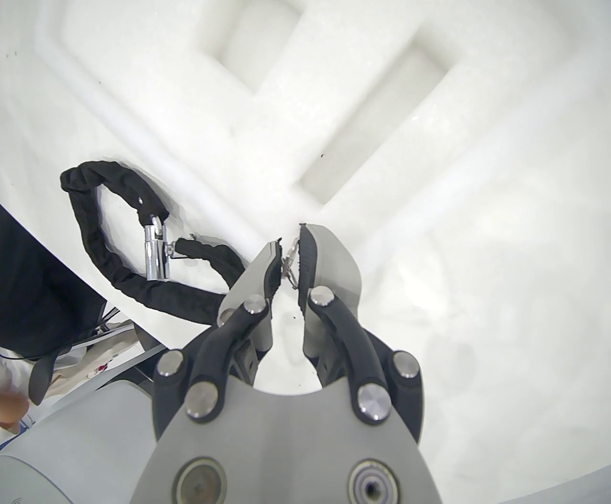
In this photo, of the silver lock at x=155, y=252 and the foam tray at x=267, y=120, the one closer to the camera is the foam tray.
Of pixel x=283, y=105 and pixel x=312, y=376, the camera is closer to pixel x=283, y=105.
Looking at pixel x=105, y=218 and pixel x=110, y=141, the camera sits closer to pixel x=110, y=141.
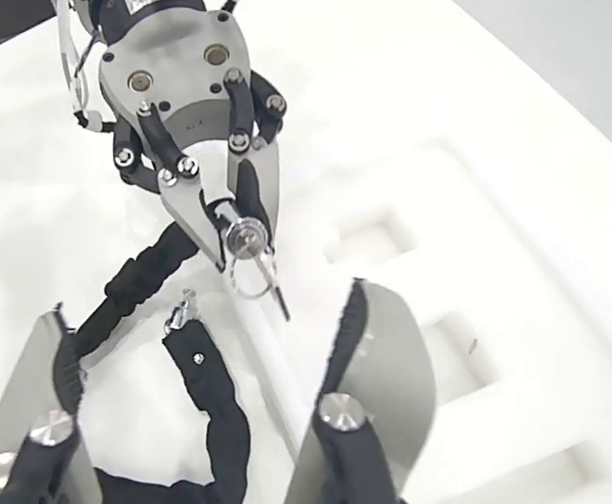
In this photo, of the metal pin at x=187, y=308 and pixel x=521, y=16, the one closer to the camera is the metal pin at x=187, y=308.
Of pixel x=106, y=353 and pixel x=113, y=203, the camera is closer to pixel x=106, y=353.
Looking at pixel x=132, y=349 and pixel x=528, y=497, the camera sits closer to pixel x=528, y=497.
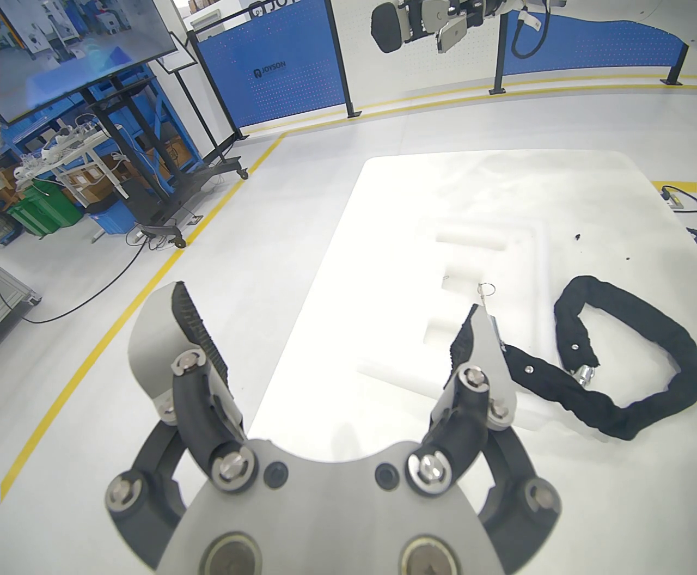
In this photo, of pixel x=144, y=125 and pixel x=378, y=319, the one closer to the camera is pixel x=378, y=319.
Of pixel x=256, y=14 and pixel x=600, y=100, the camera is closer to pixel x=600, y=100.
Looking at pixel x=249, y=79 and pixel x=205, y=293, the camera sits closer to pixel x=205, y=293.
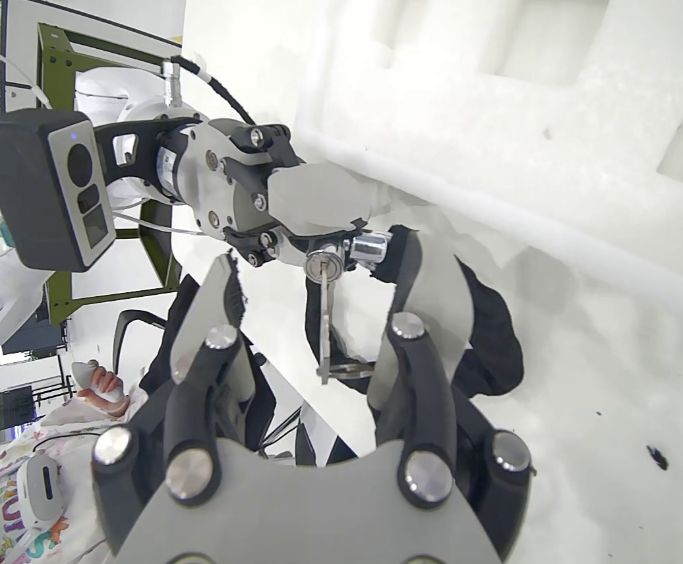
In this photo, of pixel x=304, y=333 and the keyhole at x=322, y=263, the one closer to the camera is the keyhole at x=322, y=263.
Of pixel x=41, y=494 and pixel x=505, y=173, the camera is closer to pixel x=505, y=173.
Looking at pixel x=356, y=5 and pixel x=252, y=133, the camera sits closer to pixel x=252, y=133.
